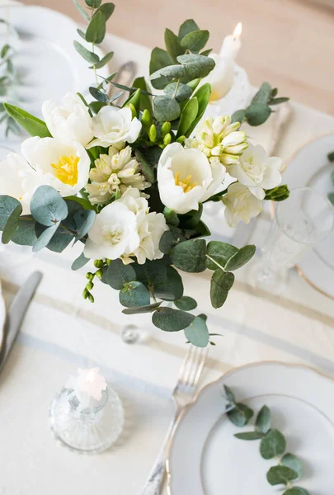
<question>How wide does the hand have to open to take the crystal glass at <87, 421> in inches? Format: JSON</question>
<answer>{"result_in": 3.4}</answer>
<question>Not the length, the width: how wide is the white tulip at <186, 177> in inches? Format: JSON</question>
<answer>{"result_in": 2.4}</answer>
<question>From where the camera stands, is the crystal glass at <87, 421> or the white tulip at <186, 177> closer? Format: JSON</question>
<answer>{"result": "white tulip"}</answer>
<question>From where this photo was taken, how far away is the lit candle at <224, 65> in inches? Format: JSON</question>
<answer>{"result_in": 35.1}</answer>
